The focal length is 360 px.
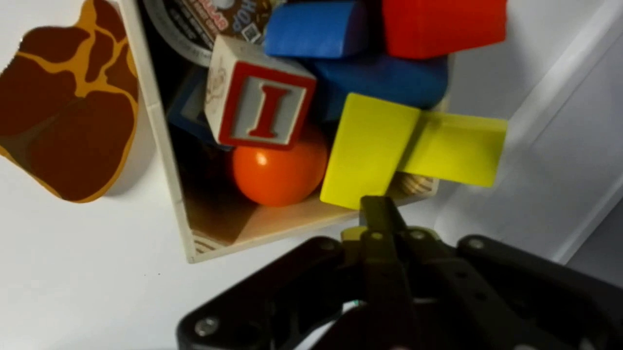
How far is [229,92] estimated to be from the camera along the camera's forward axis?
11.1 cm

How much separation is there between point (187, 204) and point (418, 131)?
0.340 ft

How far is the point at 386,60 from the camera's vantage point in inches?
5.63

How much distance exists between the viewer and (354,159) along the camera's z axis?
0.151 meters

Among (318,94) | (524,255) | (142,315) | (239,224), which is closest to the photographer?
(524,255)

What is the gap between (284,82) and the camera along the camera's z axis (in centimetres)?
11.8

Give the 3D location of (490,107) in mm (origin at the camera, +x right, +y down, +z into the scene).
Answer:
(131, -52, 265)

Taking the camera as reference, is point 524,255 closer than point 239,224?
Yes

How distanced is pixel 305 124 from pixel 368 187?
0.040 meters

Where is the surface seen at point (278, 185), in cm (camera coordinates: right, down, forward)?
(-1.6, 0.4, 16.0)

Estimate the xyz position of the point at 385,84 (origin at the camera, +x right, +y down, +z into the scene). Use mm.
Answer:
(28, -37, 143)

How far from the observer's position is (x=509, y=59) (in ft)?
0.824

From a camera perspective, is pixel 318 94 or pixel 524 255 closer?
pixel 524 255

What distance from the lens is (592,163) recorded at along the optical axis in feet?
1.096

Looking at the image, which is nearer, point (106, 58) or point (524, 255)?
point (524, 255)

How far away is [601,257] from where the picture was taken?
0.368 metres

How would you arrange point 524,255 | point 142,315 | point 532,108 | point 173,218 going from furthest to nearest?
point 532,108 → point 142,315 → point 173,218 → point 524,255

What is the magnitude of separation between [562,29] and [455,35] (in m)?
0.189

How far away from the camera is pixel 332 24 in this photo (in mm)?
125

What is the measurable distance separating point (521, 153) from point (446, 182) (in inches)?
2.70

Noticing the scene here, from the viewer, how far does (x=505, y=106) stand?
0.885ft

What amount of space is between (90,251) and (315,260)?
148mm

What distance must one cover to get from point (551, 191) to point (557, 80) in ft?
0.358
